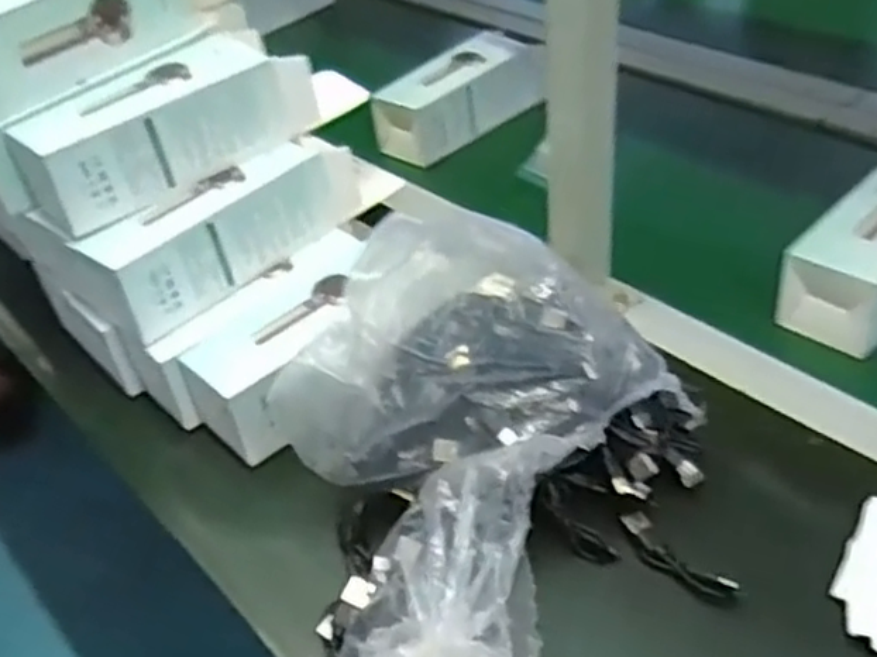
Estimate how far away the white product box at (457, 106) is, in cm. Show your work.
Edges: (377, 142), (543, 48)
Physical size: about 18.3 cm
Apparent size = sqrt((543 - 377)^2 + (142 - 48)^2) = 191 px
Focal length: about 930 px
Depth = focal length * physical size / apparent size = 930 * 18.3 / 191 = 89.1 cm
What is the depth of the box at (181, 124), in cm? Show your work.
Edges: (27, 191), (308, 60)
Physical size: about 21.0 cm
Apparent size = sqrt((308 - 27)^2 + (191 - 60)^2) = 310 px
Depth = focal length * physical size / apparent size = 930 * 21.0 / 310 = 63.0 cm
